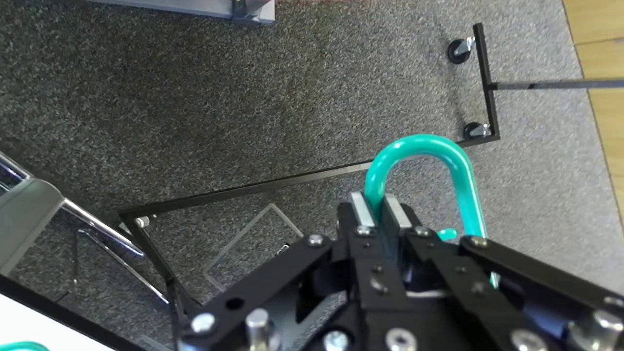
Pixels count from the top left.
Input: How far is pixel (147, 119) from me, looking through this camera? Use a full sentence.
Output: The distance between the lens and pixel (147, 119) is 97.2 cm.
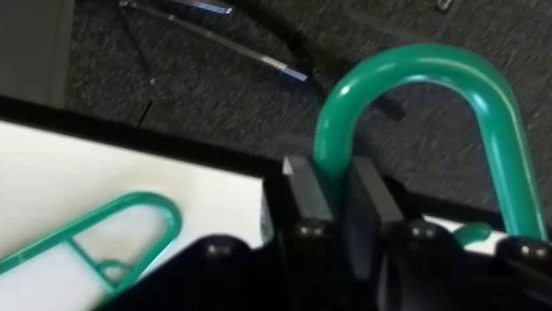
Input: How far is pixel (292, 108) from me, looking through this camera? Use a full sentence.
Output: The distance between the lens and pixel (292, 108) is 121.6 cm.
